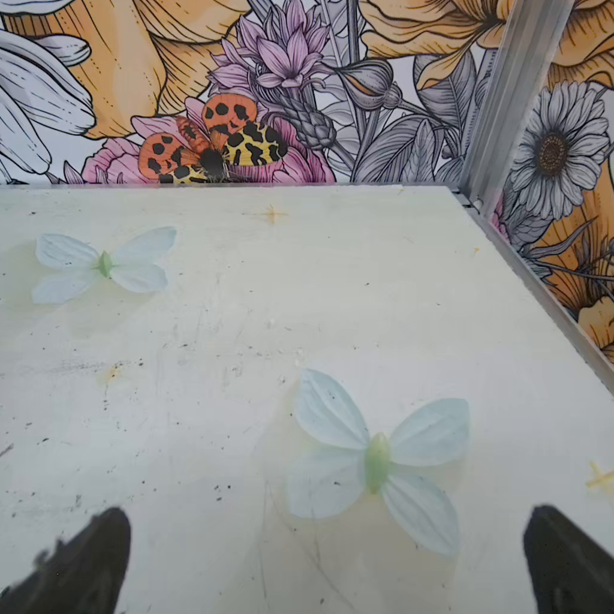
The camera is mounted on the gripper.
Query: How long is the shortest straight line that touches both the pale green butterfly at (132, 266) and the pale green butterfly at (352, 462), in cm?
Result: Approximately 12.9 cm
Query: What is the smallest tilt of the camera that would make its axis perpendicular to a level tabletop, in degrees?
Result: Approximately 46°
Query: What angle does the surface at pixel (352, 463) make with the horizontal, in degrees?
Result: Approximately 1°
